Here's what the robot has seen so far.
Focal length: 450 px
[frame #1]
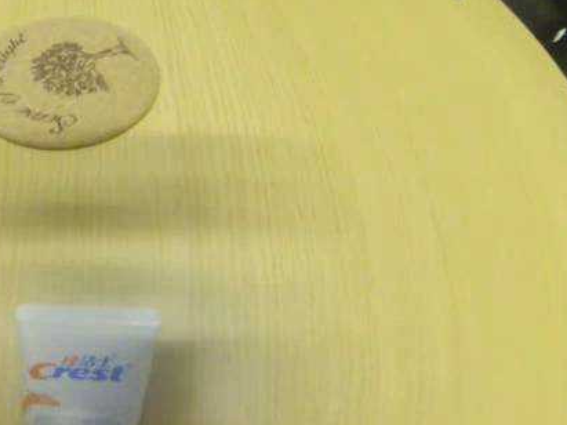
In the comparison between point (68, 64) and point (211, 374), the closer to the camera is point (211, 374).
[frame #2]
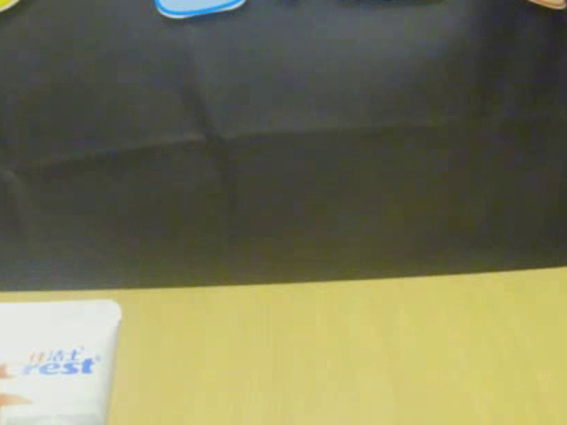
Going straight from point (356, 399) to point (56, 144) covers five hundred sixteen millimetres.
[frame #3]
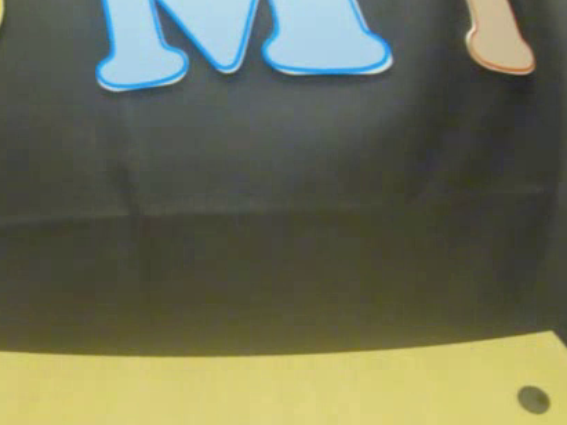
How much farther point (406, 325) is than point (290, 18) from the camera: one hundred twenty millimetres.
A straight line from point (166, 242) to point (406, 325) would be three hundred eighty-five millimetres long.
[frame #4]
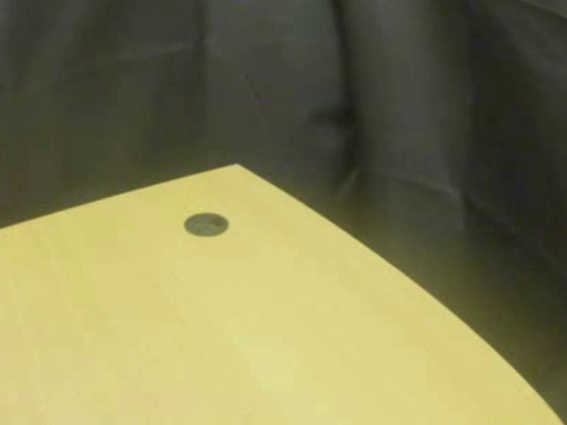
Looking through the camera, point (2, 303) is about three hundred eighty-five millimetres away.
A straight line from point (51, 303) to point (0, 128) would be three hundred twenty-five millimetres long.
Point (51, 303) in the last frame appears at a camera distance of three hundred ninety-six millimetres.
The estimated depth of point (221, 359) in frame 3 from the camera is five hundred thirty millimetres.
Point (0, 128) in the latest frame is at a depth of five hundred thirty millimetres.
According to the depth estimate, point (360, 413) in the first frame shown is one hundred seventy-four millimetres from the camera.
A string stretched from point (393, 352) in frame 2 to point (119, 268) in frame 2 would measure four hundred twenty-two millimetres.
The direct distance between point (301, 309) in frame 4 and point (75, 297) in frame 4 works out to two hundred thirty-two millimetres.
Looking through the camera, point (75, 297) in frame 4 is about four hundred eight millimetres away.
